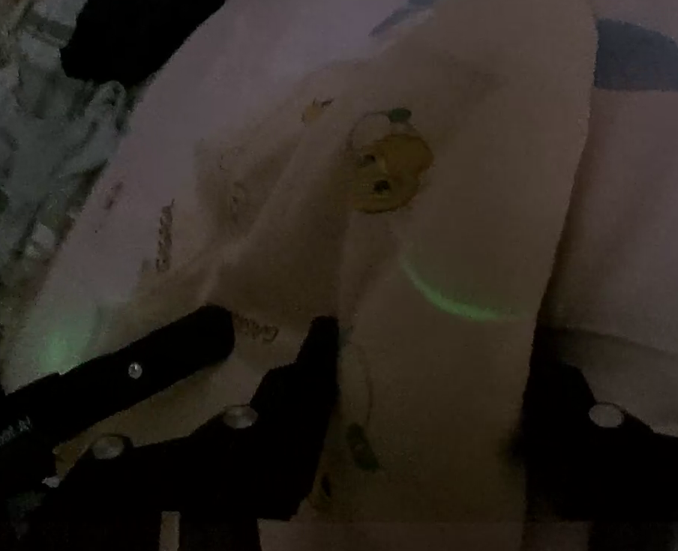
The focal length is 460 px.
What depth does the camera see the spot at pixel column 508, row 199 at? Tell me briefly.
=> 9.6 cm.
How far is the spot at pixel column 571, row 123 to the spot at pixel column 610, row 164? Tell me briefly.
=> ~1.4 cm
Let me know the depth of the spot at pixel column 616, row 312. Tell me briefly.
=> Maybe 8.2 cm.
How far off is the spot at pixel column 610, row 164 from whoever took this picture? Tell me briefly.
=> Roughly 9.3 cm from the viewpoint.
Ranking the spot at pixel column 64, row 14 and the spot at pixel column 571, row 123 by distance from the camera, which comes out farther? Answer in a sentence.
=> The spot at pixel column 64, row 14 is more distant.
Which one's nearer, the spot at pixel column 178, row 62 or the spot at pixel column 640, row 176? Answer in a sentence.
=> The spot at pixel column 640, row 176 is the nearer one.
